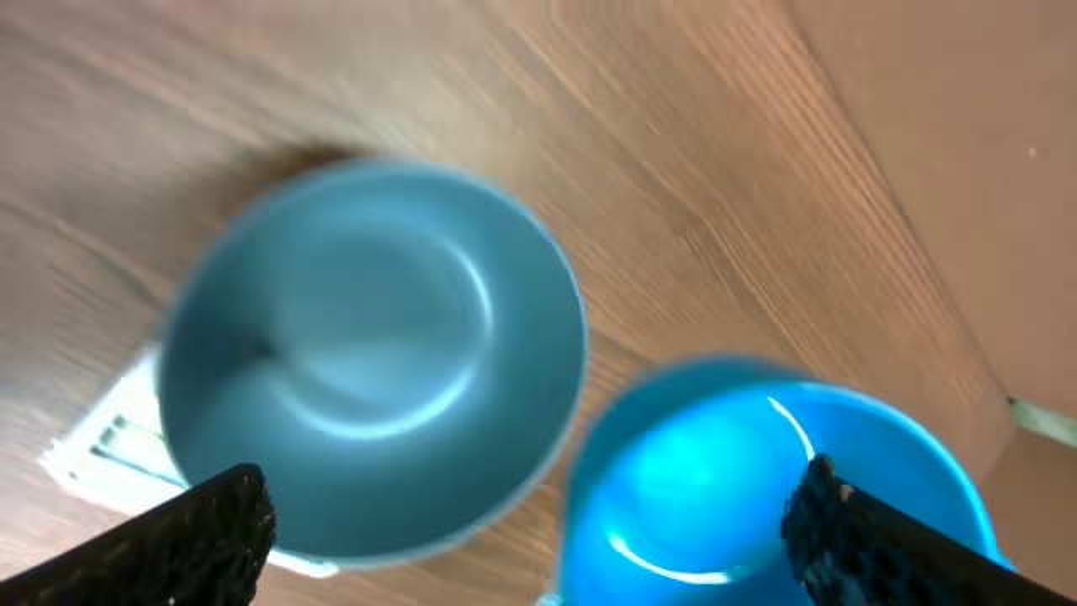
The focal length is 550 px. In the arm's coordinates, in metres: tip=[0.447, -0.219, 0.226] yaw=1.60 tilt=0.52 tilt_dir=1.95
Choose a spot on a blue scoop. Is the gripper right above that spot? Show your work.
Blue scoop: pixel (700, 446)
Going straight down, the gripper lands at: (344, 272)
Offset right in the picture: about 0.058 m
Offset up in the picture: about -0.016 m
Picture right, in the arm's axes = (cos(yaw), sin(yaw)) = (cos(1.60), sin(1.60)) = (-0.029, 1.000)
Picture up, in the arm's axes = (-sin(yaw), cos(yaw)) = (-1.000, -0.029)
Move = offset right * picture right + offset up * picture up = 0.058 * (-0.029, 1.000) + (-0.016) * (-1.000, -0.029) = (0.014, 0.058) m
Goal = tip + move = (0.447, -0.219) + (0.014, 0.058) = (0.461, -0.161) m
Length of the move = sqrt(0.014^2 + 0.058^2) = 0.060 m
Lined up (within 0.02 m)? 0.060 >= 0.02, so no
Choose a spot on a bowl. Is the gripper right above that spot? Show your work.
Bowl: pixel (376, 339)
Going straight down, the gripper lands at: (344, 272)
Offset right in the picture: about 0.013 m
Offset up in the picture: about -0.036 m
Picture right, in the arm's axes = (cos(yaw), sin(yaw)) = (cos(1.60), sin(1.60)) = (-0.029, 1.000)
Picture up, in the arm's axes = (-sin(yaw), cos(yaw)) = (-1.000, -0.029)
Move = offset right * picture right + offset up * picture up = 0.013 * (-0.029, 1.000) + (-0.036) * (-1.000, -0.029) = (0.036, 0.014) m
Goal = tip + move = (0.447, -0.219) + (0.036, 0.014) = (0.483, -0.205) m
Length of the move = sqrt(0.036^2 + 0.014^2) = 0.039 m
Lined up (within 0.02 m)? 0.039 >= 0.02, so no
